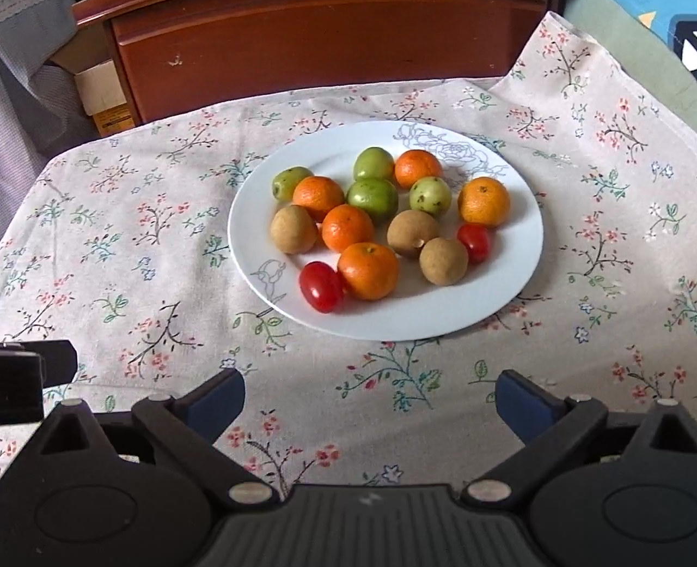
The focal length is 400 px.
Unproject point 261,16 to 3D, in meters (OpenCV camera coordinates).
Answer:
(-0.082, -0.241, 0.305)

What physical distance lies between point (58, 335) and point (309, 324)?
18.2 cm

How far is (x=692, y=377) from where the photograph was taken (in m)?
0.17

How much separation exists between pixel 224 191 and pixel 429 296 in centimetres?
17.9

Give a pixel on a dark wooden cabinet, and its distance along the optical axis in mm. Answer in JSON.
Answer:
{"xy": [331, 36], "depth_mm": 328}

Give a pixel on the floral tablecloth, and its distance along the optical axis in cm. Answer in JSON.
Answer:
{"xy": [647, 261], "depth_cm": 22.7}

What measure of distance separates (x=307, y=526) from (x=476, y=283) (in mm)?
187

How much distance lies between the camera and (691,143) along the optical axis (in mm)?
179

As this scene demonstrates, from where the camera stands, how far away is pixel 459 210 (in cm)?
24.4

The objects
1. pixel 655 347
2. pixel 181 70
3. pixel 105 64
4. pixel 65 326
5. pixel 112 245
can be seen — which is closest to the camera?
pixel 655 347

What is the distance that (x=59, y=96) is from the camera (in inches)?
16.61

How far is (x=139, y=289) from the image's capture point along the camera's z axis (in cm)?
24.6

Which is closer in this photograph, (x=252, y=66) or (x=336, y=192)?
(x=336, y=192)

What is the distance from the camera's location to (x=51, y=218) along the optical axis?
0.31 meters

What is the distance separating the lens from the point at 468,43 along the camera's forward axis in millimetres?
333

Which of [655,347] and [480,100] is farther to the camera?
[480,100]

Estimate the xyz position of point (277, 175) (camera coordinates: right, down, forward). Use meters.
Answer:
(-0.048, -0.072, 0.264)

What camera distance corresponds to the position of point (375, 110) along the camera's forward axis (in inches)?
14.07

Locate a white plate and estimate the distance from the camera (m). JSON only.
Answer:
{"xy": [483, 302], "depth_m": 0.206}

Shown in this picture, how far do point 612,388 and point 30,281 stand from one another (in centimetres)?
41.4
